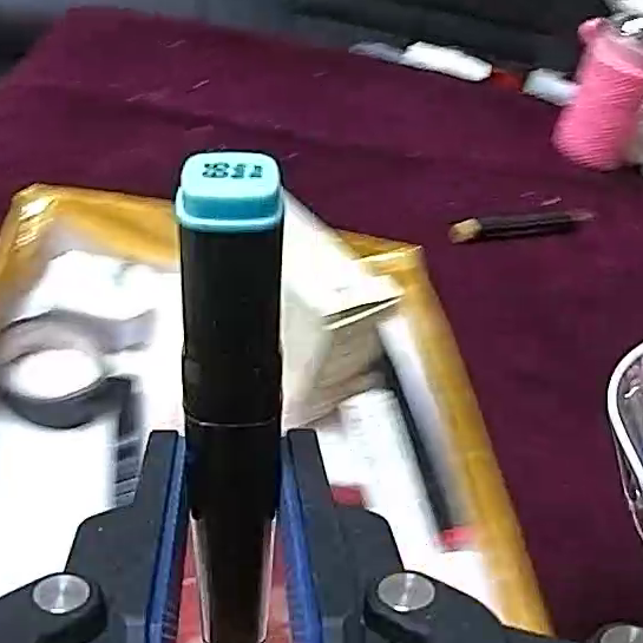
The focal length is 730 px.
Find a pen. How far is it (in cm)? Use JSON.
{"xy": [522, 222], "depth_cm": 54.2}
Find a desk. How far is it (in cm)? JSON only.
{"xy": [262, 107], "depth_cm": 63.2}
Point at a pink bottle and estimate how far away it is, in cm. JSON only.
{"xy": [610, 102], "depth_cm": 64.7}
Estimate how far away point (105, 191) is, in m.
0.47
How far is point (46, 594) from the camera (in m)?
0.08
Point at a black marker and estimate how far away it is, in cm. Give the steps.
Pixel: (229, 402)
Edges: (185, 426), (281, 426)
Apparent size = 281 - 185 = 96 px
Real size ≈ 1.5 cm
Distance = focal length * real size / apparent size = 730 * 1.5 / 96 = 11.4 cm
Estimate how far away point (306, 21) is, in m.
1.52
